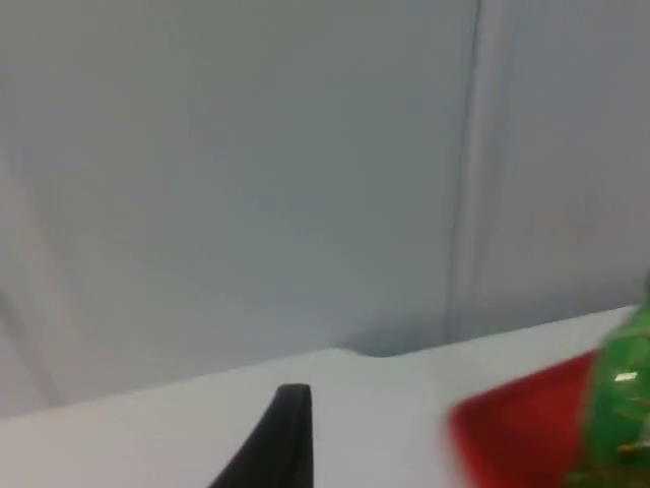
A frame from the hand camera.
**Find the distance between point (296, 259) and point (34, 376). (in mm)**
Roughly 246 millimetres.

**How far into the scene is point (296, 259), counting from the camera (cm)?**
Roughly 53.8 centimetres.

